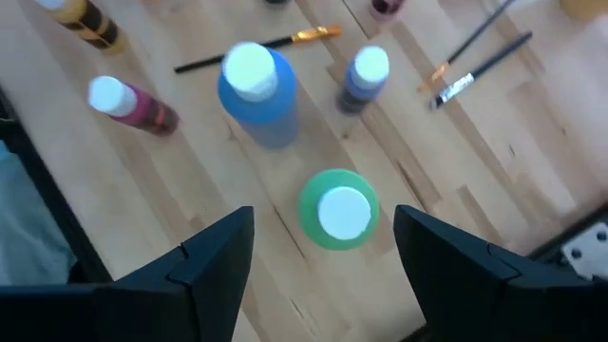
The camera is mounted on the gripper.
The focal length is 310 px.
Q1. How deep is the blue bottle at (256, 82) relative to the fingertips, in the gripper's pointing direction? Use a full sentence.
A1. Measured along the approach axis, the fingertips are short of the blue bottle at (256, 82) by 2.9 inches.

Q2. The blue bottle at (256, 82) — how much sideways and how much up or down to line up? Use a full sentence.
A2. Along its own axes, the gripper should go toward the blue bottle at (256, 82) by 1.4 inches left and 1.6 inches up.

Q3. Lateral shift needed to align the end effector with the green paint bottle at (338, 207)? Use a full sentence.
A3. The arm's lateral step to align the jaws with the green paint bottle at (338, 207) is 0.3 inches right.

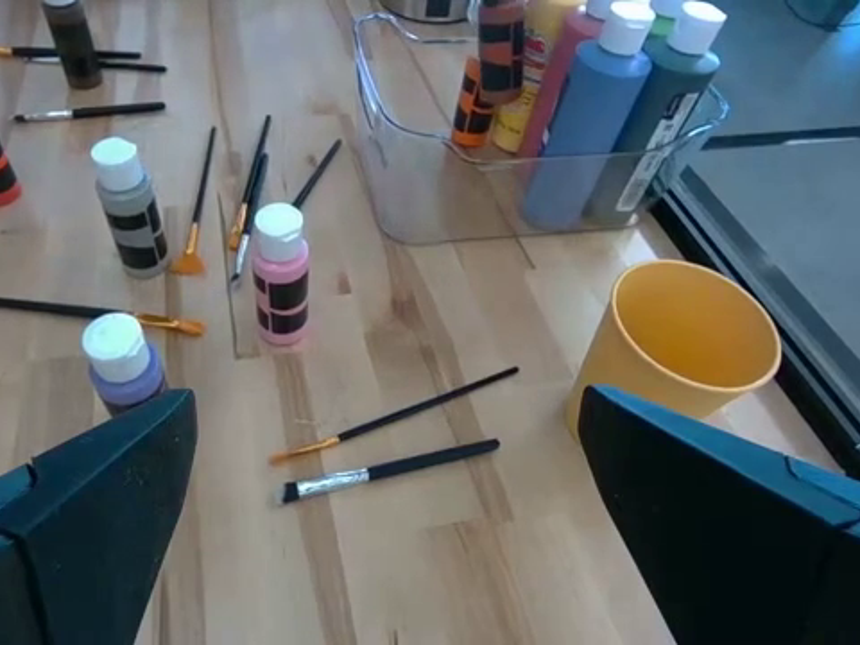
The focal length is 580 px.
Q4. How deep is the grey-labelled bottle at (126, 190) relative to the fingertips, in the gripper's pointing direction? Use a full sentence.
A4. Measured along the approach axis, the fingertips are short of the grey-labelled bottle at (126, 190) by 10.5 inches.

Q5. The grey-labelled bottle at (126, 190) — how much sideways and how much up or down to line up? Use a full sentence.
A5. Along its own axes, the gripper should go toward the grey-labelled bottle at (126, 190) by 5.8 inches left and 0.1 inches up.

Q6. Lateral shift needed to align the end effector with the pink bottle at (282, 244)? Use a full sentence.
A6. The arm's lateral step to align the jaws with the pink bottle at (282, 244) is 1.8 inches left.

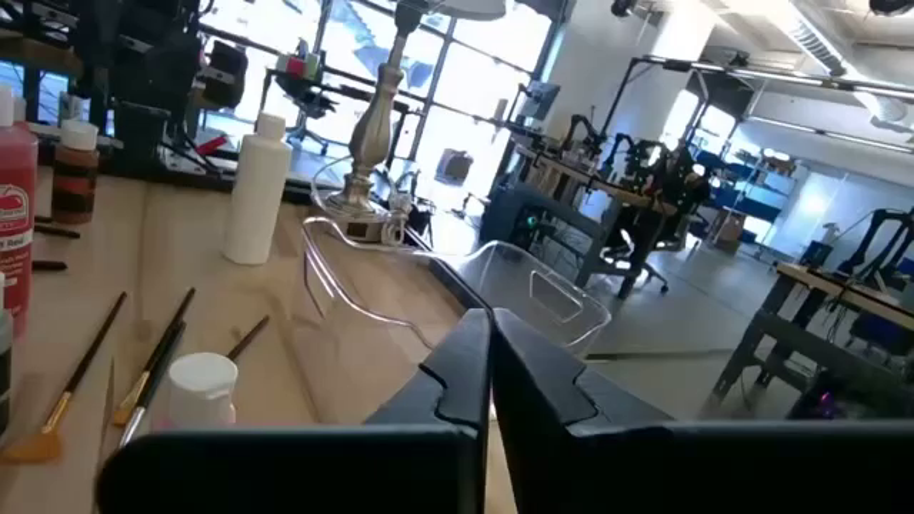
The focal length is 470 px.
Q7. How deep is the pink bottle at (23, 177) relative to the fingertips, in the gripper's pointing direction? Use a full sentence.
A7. Measured along the approach axis, the fingertips are short of the pink bottle at (23, 177) by 6.9 inches.

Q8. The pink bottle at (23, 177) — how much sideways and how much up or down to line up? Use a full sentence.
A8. Along its own axes, the gripper should go toward the pink bottle at (23, 177) by 10.5 inches left and 0.1 inches up.

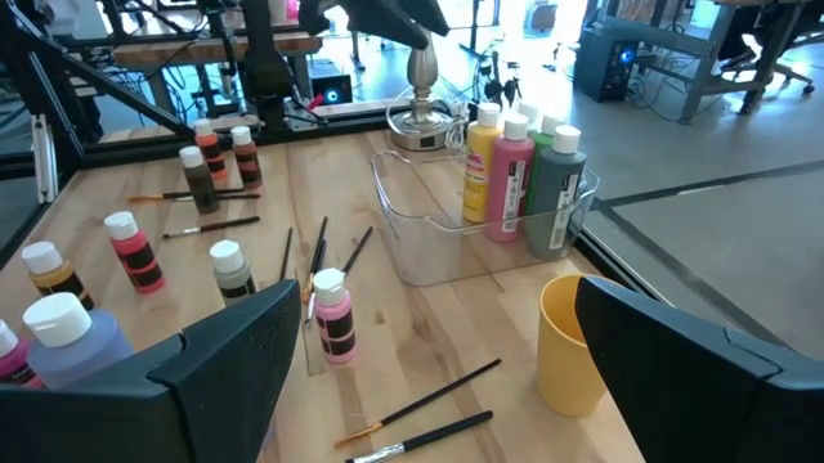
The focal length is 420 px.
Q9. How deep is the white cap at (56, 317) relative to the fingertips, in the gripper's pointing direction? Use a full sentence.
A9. Measured along the approach axis, the fingertips are short of the white cap at (56, 317) by 4.6 inches.

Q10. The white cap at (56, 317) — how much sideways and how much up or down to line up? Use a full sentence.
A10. Along its own axes, the gripper should go toward the white cap at (56, 317) by 8.7 inches left and 3.2 inches down.

